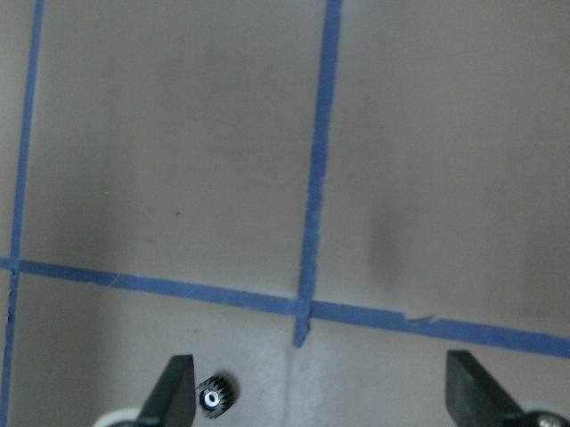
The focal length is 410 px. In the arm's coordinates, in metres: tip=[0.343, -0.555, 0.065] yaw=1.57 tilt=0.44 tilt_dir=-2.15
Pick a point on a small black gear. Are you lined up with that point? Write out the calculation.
Small black gear: pixel (215, 393)
Going straight down, the gripper lands at: (356, 334)
Gap right in the picture ≈ -0.086 m
Gap up in the picture ≈ -0.037 m
Picture right, in the arm's axes = (cos(yaw), sin(yaw)) = (cos(1.57), sin(1.57)) = (0.001, 1.000)
Picture up, in the arm's axes = (-sin(yaw), cos(yaw)) = (-1.000, 0.001)
Move = gap right · picture right + gap up · picture up = -0.086 · (0.001, 1.000) + (-0.037) · (-1.000, 0.001) = (0.037, -0.086) m
Goal = tip + move = (0.343, -0.555) + (0.037, -0.086) = (0.380, -0.641) m
Distance to move = √(0.037² + (-0.086)²) = 0.094 m
Lined up (within 0.02 m)? 0.094 ≥ 0.02, so no
